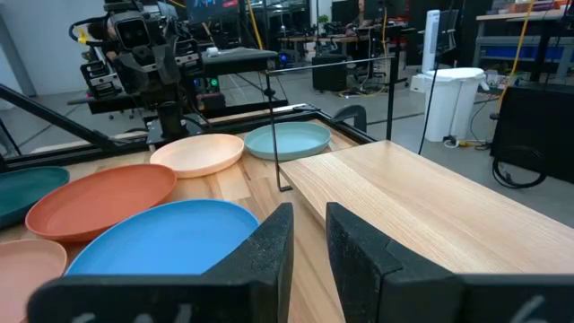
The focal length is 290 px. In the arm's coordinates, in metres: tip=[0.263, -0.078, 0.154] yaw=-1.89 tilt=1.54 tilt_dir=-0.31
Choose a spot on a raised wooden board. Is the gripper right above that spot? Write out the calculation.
Raised wooden board: pixel (404, 197)
Where the gripper would land: below the image
Offset right in the image ≈ 0.124 m
Offset up in the image ≈ 0.215 m
Image right, in the arm's axes = (cos(yaw), sin(yaw)) = (cos(-1.89), sin(-1.89)) = (-0.314, -0.949)
Image up, in the arm's axes = (-sin(yaw), cos(yaw)) = (0.949, -0.314)
Move = offset right × image right + offset up × image up = 0.124 × (-0.314, -0.949) + 0.215 × (0.949, -0.314) = (0.165, -0.185) m
Target = tip + move = (0.263, -0.078) + (0.165, -0.185) = (0.428, -0.263) m
Distance to move = √(0.165² + (-0.185)²) = 0.248 m
Lined up (within 0.02 m)? 0.248 ≥ 0.02, so no
